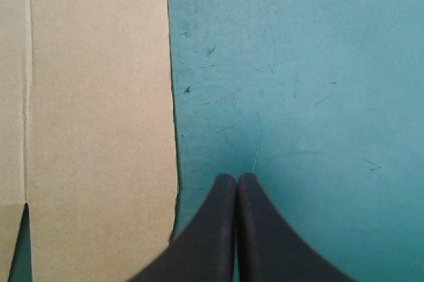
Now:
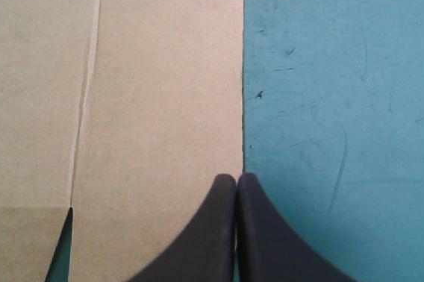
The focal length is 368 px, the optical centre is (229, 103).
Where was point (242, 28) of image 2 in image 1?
[167, 31]
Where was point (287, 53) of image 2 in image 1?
[209, 52]
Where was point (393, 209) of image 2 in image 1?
[298, 177]
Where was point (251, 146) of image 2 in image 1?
[182, 135]
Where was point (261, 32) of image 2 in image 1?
[185, 34]
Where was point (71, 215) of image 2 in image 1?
[27, 209]
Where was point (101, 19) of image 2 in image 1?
[34, 28]
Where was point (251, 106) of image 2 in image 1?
[181, 101]
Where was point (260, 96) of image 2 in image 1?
[187, 92]
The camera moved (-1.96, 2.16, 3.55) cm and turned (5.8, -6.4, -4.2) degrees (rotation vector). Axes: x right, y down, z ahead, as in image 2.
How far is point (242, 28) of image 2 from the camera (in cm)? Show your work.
Same point in image 1: (167, 31)
Lens distortion: small
With the camera's turn undone = (167, 31) rotated by (-5.8, 6.4, 4.2) degrees = (213, 67)
Shift in y = 67 - 28 = 39 px
Pixels from centre = 67 - 103 = -36 px
Depth = (focal length * move down - pixels from centre * move ahead) / shift = (368 * 2.16 - (-36) * 3.55) / 39 = (794.88 - (-127.8)) / 39 = 922.68 / 39 = 23.7 cm
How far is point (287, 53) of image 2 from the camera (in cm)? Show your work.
Same point in image 1: (209, 52)
Lens distortion: small
With the camera's turn undone = (209, 52) rotated by (-5.8, 6.4, 4.2) degrees = (253, 90)
Shift in y = 90 - 53 = 37 px
Pixels from centre = 90 - 103 = -13 px
Depth = (focal length * move down - pixels from centre * move ahead) / shift = (368 * 2.16 - (-13) * 3.55) / 37 = (794.88 - (-46.15)) / 37 = 841.03 / 37 = 22.7 cm
